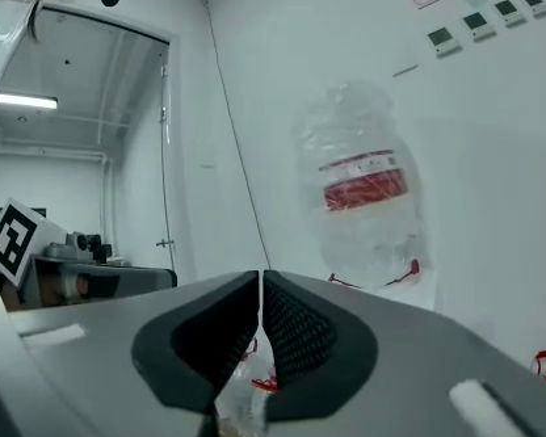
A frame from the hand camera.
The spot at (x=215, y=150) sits 1071 mm from the camera.
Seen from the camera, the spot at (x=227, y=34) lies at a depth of 919 mm.
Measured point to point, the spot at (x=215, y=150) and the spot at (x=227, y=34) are 800 mm apart.
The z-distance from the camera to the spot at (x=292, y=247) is 804 mm.
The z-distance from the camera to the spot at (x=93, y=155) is 3031 mm.
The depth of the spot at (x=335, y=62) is 567 mm.
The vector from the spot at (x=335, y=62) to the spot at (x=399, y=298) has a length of 762 mm.
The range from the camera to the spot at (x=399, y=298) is 391 mm.
